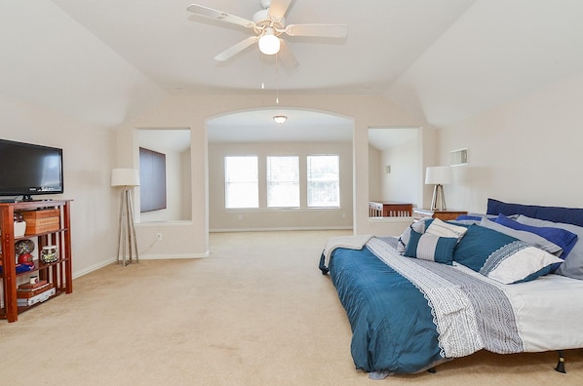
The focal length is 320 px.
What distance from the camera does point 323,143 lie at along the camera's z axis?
859 cm

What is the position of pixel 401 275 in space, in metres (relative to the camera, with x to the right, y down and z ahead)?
(0.81, 0.61, 2.37)

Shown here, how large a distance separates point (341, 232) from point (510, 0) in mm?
6094

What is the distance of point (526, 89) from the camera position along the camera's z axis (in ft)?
10.8

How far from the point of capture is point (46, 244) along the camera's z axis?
3.58 meters

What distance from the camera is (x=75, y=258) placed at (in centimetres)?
426

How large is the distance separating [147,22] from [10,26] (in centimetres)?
101

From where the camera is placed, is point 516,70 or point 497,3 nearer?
point 497,3

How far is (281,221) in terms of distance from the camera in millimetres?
8523

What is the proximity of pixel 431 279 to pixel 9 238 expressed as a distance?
11.4 feet

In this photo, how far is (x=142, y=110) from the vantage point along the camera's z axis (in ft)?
16.8

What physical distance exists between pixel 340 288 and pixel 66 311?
2.57 m

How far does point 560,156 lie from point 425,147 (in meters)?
2.47

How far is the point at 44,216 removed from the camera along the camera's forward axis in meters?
3.30

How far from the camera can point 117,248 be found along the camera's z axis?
16.9 feet

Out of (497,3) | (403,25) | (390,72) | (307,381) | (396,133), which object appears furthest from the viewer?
(396,133)

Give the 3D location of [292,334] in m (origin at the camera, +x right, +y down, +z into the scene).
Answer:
(0.01, 1.11, 2.51)

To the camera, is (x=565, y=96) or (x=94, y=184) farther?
(x=94, y=184)

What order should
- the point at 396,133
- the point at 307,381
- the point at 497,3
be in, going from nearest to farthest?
the point at 307,381 < the point at 497,3 < the point at 396,133

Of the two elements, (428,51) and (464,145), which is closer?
(428,51)

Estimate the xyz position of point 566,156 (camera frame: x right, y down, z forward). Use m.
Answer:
(2.49, -0.33, 2.88)

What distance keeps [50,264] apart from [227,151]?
18.0 feet

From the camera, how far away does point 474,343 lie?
1.85 meters
